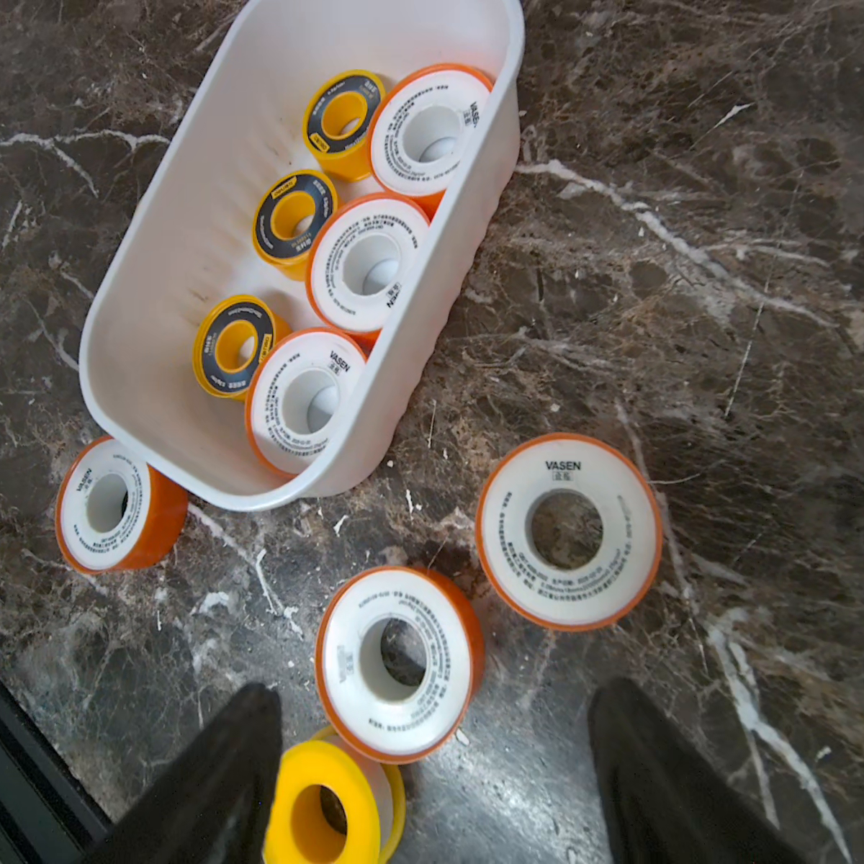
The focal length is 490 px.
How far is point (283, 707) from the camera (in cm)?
24.0
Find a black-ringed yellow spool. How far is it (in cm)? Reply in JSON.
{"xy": [338, 118], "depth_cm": 28.1}
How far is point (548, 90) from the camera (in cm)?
26.2
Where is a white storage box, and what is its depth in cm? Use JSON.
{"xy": [185, 262], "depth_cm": 27.0}
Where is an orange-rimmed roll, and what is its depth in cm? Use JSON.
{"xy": [122, 508], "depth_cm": 28.7}
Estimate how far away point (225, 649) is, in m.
0.257
